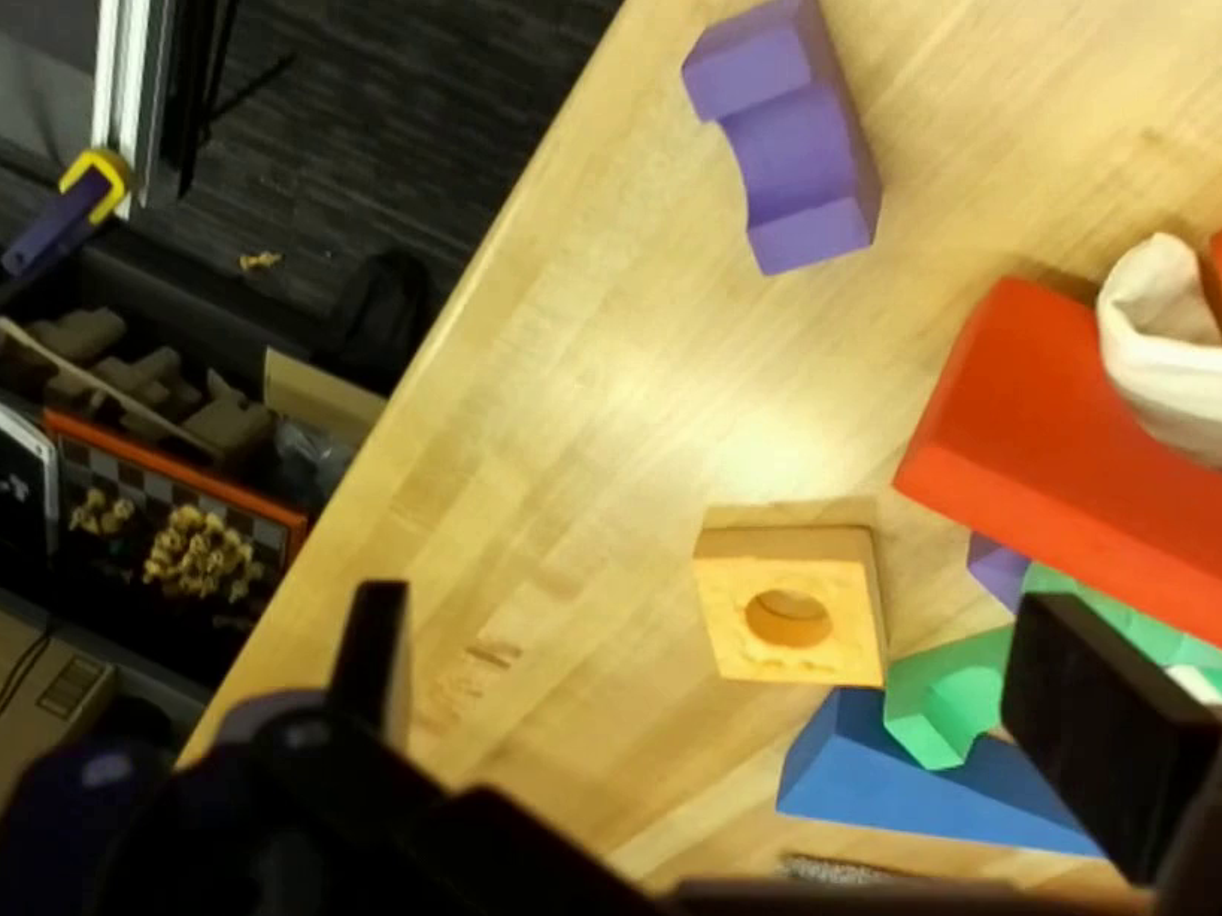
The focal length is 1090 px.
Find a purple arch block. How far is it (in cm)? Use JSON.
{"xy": [788, 135], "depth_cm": 35.7}
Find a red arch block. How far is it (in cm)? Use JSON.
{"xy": [1170, 493], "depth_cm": 34.0}
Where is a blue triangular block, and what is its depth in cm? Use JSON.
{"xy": [915, 791], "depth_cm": 52.3}
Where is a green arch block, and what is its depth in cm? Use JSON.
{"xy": [943, 695], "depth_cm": 49.8}
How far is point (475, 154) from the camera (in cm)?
150.4
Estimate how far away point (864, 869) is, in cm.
63.3
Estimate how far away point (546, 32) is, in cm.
137.1
